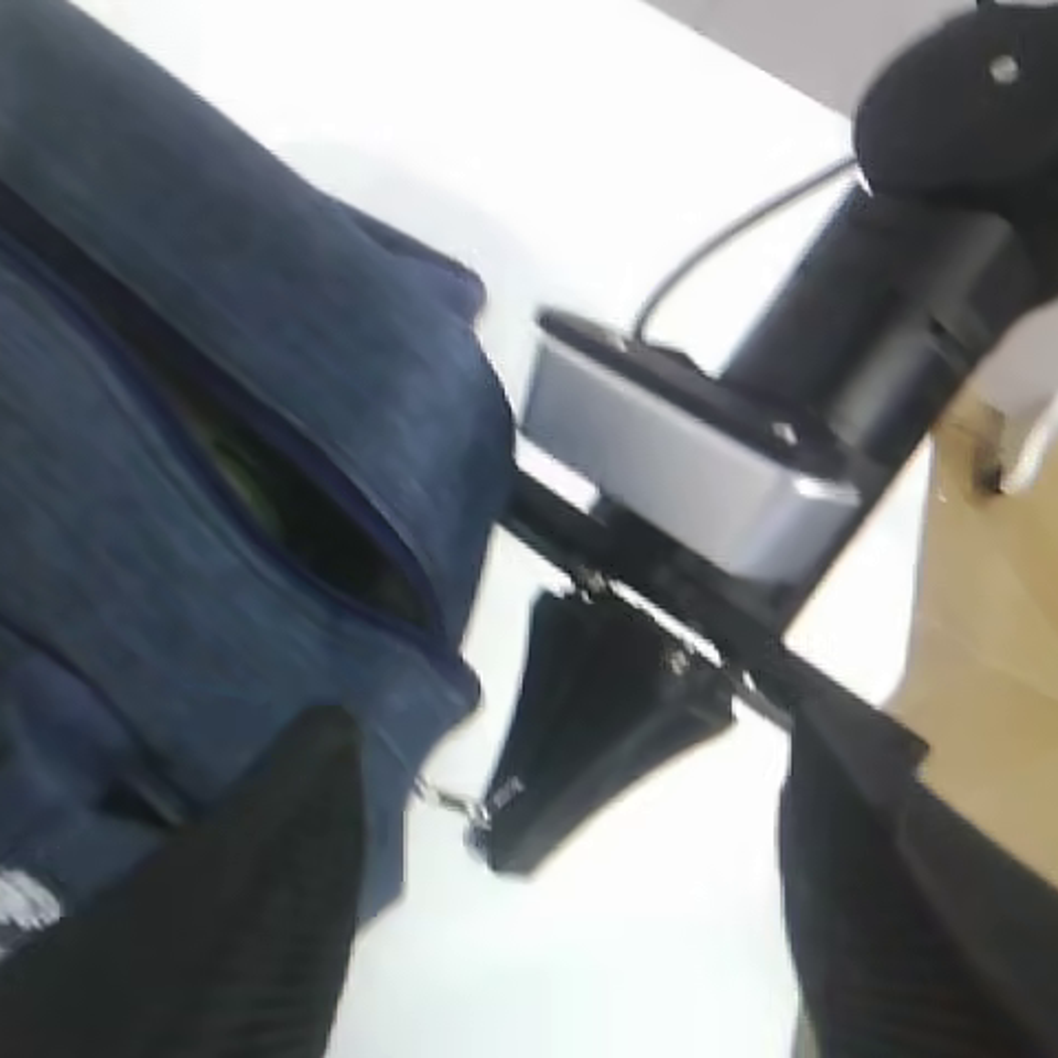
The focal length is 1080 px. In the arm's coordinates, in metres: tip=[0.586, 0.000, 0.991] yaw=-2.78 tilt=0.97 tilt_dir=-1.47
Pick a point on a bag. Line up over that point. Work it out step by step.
Bag: at (184, 430)
Spot straight below the gripper: (266, 1031)
Offset right in the picture ≈ -0.051 m
Offset up in the picture ≈ 0.076 m
Picture right, in the arm's axes = (cos(yaw), sin(yaw)) = (cos(-2.78), sin(-2.78)) = (-0.935, -0.354)
Picture up, in the arm's axes = (-sin(yaw), cos(yaw)) = (0.354, -0.935)
Move = offset right · picture right + offset up · picture up = -0.051 · (-0.935, -0.354) + 0.076 · (0.354, -0.935) = (0.075, -0.053) m
New position = tip + move = (0.586, 0.000) + (0.075, -0.053) = (0.661, -0.053) m
Distance to move = √(0.075² + (-0.053)²) = 0.092 m
Lined up already (within 0.02 m)? 0.092 ≥ 0.02, so no
